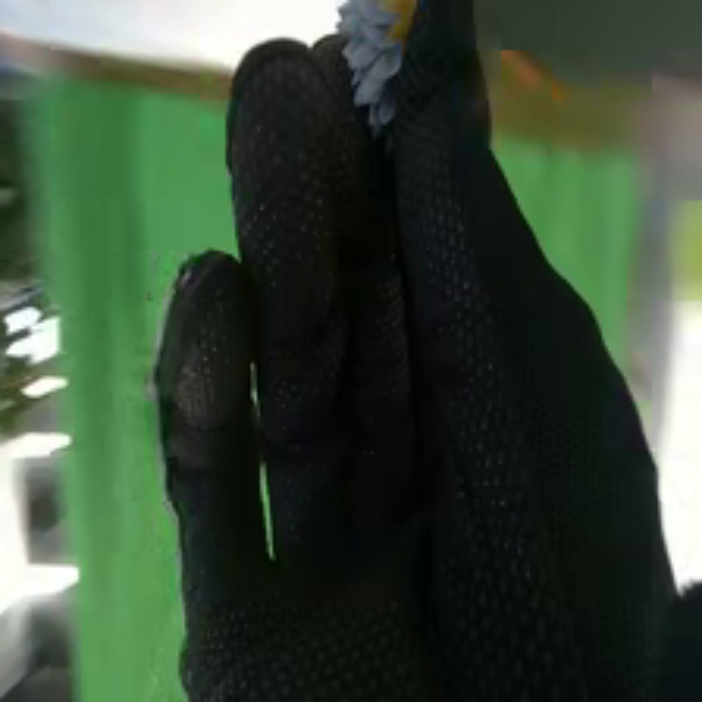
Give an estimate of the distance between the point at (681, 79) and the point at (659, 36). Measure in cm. About 6.1 cm, straight-line.
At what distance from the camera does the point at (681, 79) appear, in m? Roughly 0.283 m.
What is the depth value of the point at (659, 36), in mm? I'd say 247 mm.
